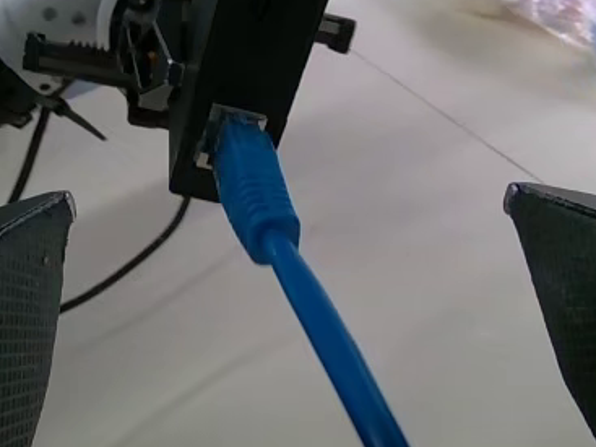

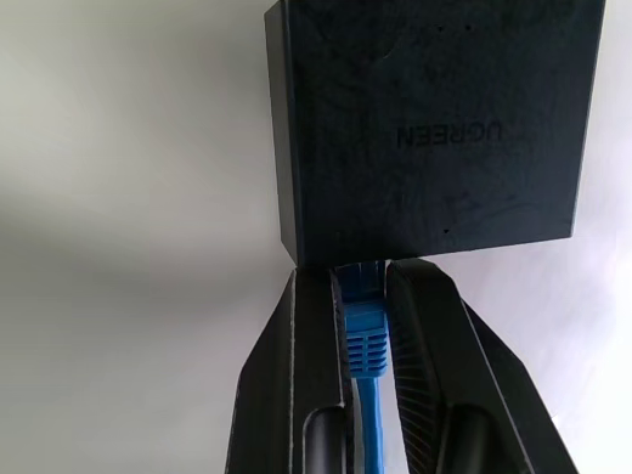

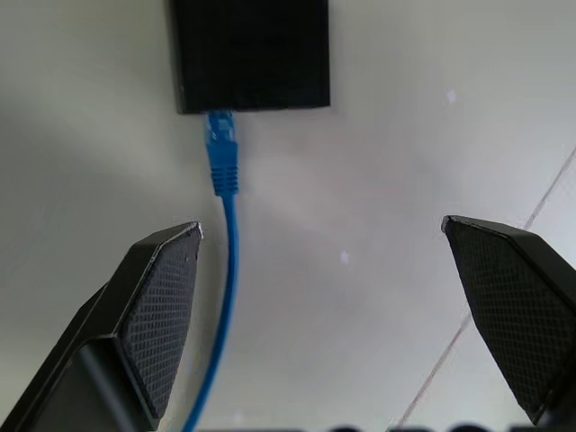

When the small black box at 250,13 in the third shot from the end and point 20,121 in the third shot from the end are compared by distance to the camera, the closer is the small black box at 250,13 in the third shot from the end.
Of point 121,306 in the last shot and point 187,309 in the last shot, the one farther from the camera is point 187,309 in the last shot.
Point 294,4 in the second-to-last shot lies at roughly 0.07 meters from the camera.
